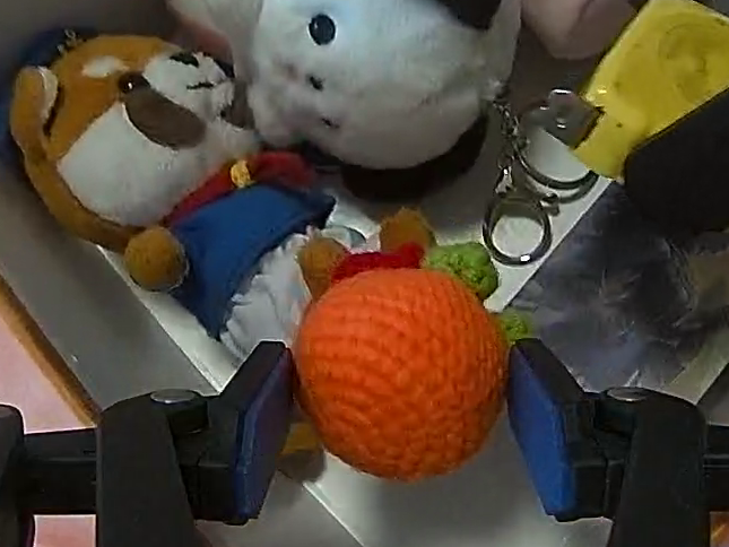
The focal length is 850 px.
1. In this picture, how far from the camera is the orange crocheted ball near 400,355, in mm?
122 millimeters.
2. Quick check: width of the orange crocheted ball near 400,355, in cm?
3 centimeters.
